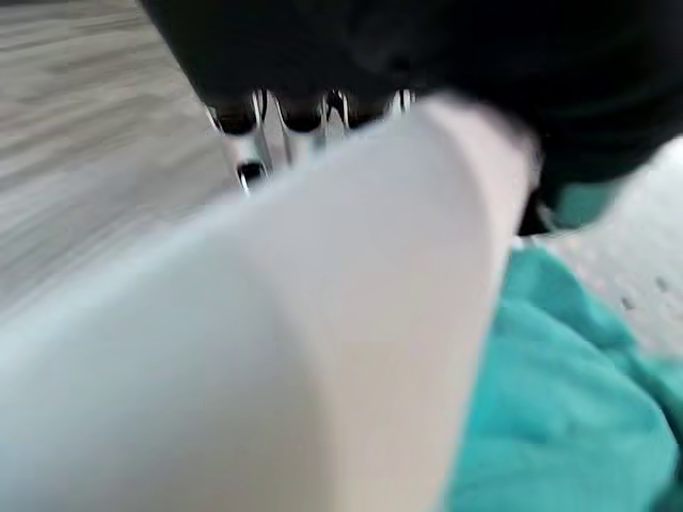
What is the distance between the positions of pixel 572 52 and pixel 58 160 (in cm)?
81.6

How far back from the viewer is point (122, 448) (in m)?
0.04

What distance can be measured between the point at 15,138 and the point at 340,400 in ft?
2.86

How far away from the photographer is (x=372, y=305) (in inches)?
1.54

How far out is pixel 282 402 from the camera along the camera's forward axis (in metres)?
0.04

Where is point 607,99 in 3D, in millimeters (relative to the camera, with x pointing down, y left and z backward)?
(-30, -44, -57)

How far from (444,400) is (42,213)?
72.0cm

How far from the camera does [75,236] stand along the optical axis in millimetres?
538

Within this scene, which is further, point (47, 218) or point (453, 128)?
point (47, 218)

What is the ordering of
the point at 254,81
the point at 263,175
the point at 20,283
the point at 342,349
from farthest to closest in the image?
1. the point at 20,283
2. the point at 263,175
3. the point at 254,81
4. the point at 342,349

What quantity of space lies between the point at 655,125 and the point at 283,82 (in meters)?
0.07

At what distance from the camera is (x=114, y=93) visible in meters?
0.77

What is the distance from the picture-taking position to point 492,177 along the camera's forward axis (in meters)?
0.06

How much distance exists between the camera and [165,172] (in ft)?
2.26

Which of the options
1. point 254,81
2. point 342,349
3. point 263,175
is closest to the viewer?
point 342,349

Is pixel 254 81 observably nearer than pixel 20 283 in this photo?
Yes

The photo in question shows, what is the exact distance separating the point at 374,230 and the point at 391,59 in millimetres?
36

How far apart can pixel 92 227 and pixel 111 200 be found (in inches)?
2.81

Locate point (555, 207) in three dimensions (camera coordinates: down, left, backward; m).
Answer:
(-0.017, -0.051, -0.083)

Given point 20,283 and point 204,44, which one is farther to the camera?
point 20,283

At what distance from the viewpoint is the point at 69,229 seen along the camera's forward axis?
0.54m

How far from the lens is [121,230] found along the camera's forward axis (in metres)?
0.57

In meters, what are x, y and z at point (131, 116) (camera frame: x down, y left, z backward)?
(-0.353, 0.483, -0.744)
